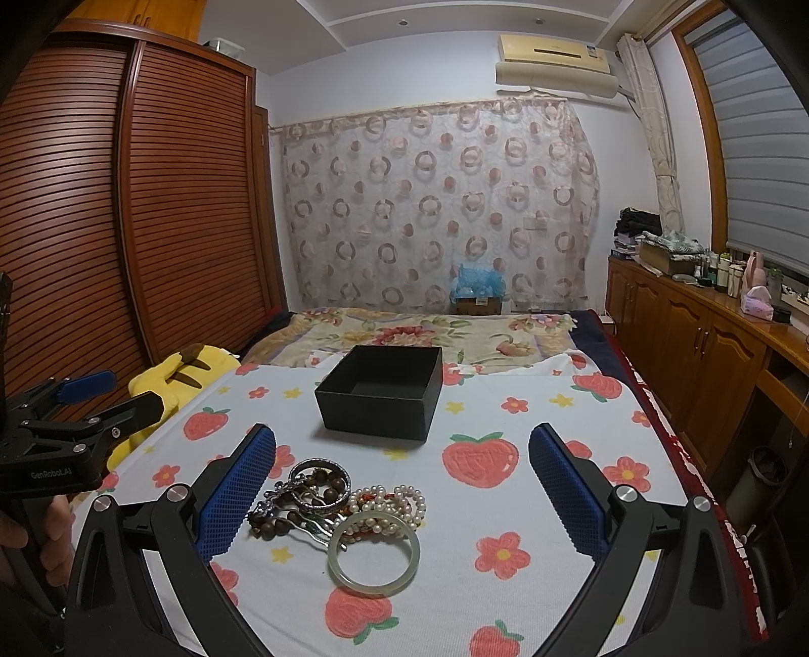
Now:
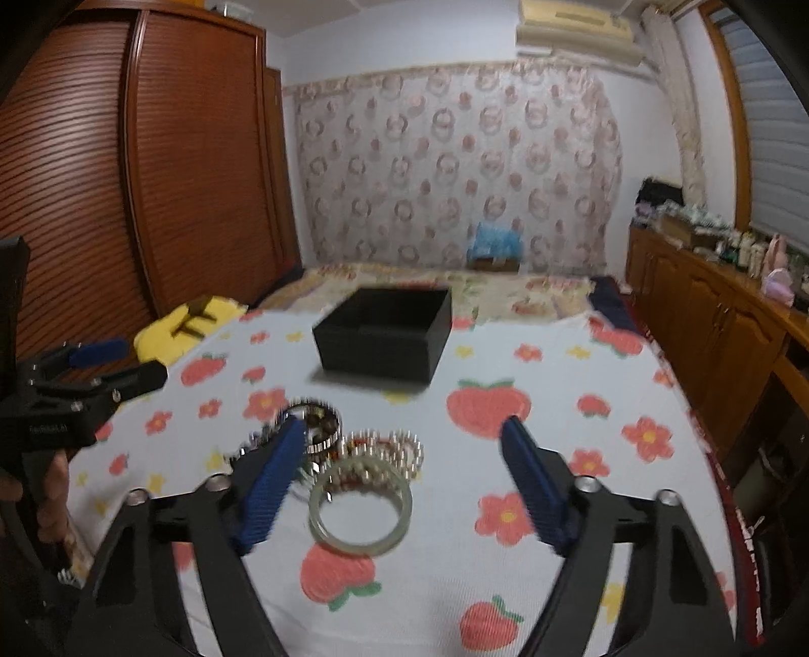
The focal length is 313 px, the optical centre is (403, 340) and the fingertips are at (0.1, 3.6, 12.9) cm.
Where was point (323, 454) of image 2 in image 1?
[335, 509]
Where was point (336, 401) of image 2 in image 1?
[341, 459]
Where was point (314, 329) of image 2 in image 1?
[315, 390]
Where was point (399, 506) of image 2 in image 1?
[408, 552]
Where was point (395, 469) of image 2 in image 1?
[402, 520]
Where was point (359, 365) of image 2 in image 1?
[360, 424]
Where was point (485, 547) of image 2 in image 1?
[485, 581]
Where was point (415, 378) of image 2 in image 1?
[412, 436]
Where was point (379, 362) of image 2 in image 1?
[378, 421]
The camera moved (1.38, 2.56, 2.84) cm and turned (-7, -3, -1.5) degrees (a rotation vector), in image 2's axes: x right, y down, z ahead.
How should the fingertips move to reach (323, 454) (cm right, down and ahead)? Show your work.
Match in image 1: (335, 509)
Lens distortion: too large to triangulate
Estimated depth ≈ 23.4 cm
Right of the camera ≈ -6.4 cm
Down from the camera ≈ 9.1 cm
Offset = (right, down, depth) − fingertips = (-6.4, 9.1, 23.4) − (0.1, 3.6, 12.9) = (-6.5, 5.5, 10.5) cm
Is that point where the fingertips would close? no
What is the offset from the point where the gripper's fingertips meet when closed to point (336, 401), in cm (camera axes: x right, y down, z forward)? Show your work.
Match in image 1: (341, 459)
Lens distortion: too large to triangulate
Estimated depth ≈ 30.8 cm
Right of the camera = (x − centre x) × depth ÷ focal length = (336 − 403) × 30.8 ÷ 313 = -6.6 cm
Down from the camera = (y − centre y) × depth ÷ focal length = (401 − 340) × 30.8 ÷ 313 = 6.0 cm
Offset = (right, down, depth) − fingertips = (-6.6, 6.0, 30.8) − (0.1, 3.6, 12.9) = (-6.7, 2.4, 17.9) cm
Is that point where the fingertips would close? no
